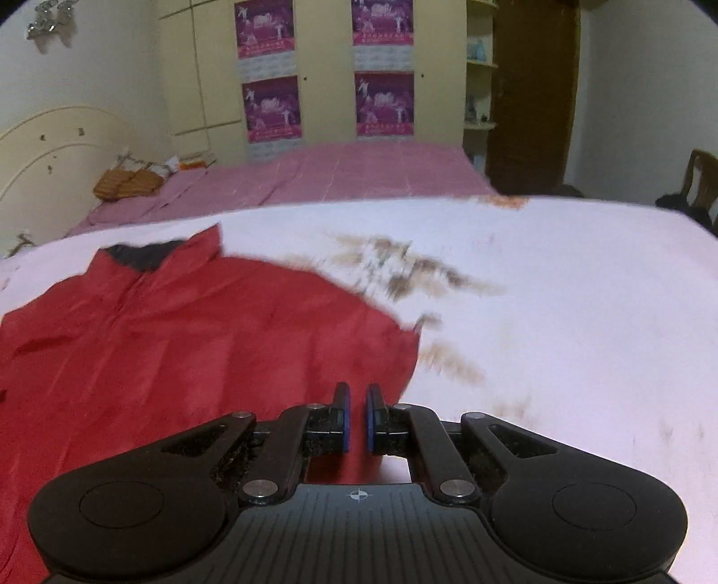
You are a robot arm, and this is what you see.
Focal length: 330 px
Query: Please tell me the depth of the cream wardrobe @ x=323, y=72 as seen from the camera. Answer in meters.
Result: ~1.76 meters
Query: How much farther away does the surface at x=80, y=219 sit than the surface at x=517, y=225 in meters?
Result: ~0.73 meters
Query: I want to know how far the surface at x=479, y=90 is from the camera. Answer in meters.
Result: ~2.14 meters
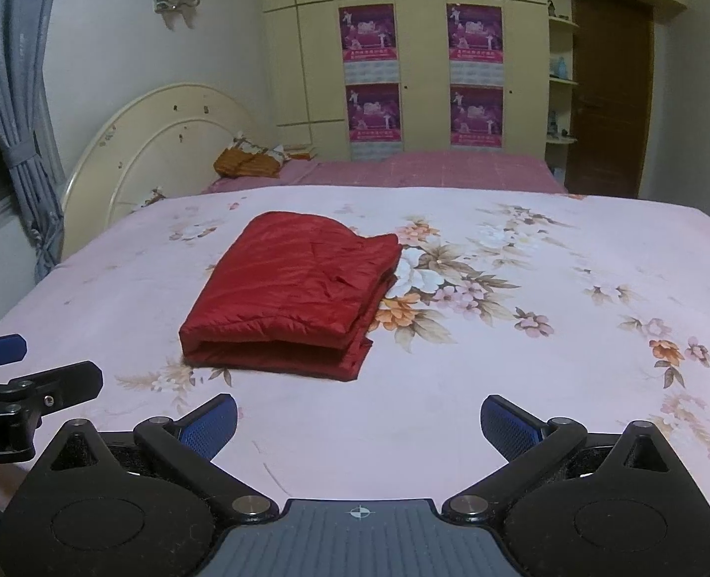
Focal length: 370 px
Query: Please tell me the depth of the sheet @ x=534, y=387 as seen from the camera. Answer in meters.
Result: ~0.36 meters
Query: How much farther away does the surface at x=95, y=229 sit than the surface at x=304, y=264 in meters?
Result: ~0.63 meters
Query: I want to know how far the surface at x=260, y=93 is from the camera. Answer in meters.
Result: ~2.35 meters
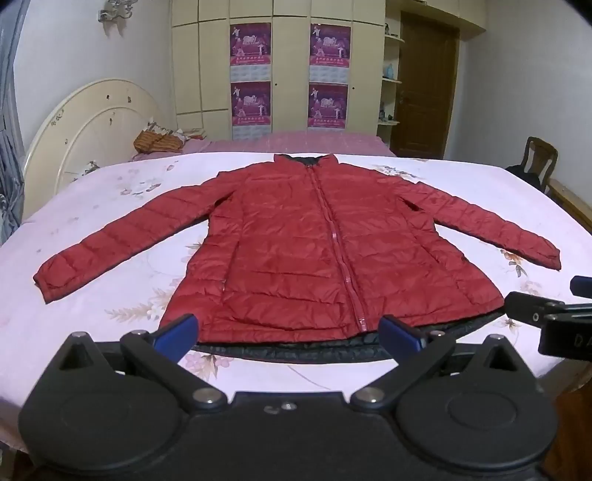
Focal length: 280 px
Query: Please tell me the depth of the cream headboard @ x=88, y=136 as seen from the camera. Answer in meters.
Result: ~1.07 meters
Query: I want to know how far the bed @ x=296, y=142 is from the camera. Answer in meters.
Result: ~1.89 meters
